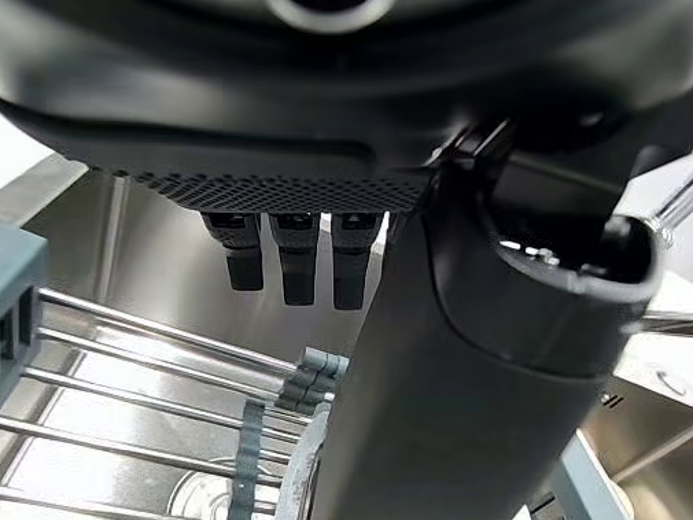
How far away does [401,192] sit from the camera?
8.0 cm

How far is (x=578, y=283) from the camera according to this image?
0.055 m

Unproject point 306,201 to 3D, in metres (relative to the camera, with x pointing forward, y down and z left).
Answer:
(0.086, -0.012, 0.008)

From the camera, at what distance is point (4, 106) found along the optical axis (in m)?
0.056

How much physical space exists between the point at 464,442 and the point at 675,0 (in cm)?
6.3

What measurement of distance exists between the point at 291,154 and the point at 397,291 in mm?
27

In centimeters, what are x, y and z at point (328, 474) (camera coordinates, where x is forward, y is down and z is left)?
(8.3, 4.5, 0.4)

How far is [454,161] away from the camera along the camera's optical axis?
6.2cm

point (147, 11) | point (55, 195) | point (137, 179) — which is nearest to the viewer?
point (147, 11)

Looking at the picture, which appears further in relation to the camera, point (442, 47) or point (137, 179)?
point (137, 179)

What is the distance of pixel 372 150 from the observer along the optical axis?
6.2cm

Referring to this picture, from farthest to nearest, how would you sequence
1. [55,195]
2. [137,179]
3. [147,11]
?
1. [55,195]
2. [137,179]
3. [147,11]

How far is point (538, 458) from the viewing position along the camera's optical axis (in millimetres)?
68

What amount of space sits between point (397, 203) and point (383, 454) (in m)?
0.048

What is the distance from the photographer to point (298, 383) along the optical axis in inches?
9.90

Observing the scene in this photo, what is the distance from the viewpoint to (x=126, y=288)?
0.376 metres

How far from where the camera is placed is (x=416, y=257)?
0.206ft

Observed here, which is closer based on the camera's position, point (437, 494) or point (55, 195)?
point (437, 494)

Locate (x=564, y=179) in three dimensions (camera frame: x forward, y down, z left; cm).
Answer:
(5.6, -1.0, -2.8)

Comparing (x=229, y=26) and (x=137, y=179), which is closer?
(x=229, y=26)

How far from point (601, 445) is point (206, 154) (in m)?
0.574

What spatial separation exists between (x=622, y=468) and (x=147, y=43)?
62.0 centimetres
